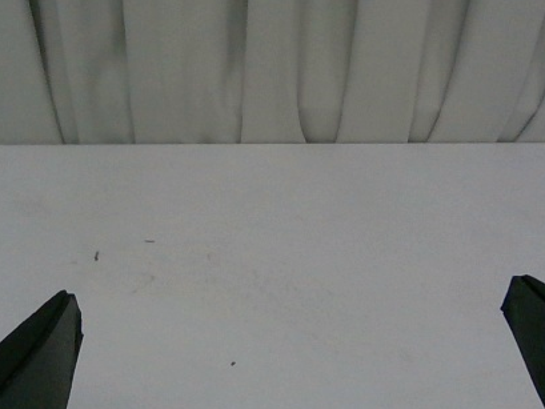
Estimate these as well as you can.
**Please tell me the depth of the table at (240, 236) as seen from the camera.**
21.9 in or so.

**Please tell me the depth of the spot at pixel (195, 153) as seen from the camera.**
25.3 in or so.

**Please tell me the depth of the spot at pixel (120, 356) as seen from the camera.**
16.3 in or so.

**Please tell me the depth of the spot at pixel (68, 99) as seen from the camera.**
22.4 in or so.

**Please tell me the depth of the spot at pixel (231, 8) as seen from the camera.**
21.4 in or so.

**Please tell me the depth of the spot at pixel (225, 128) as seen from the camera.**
23.2 in or so.

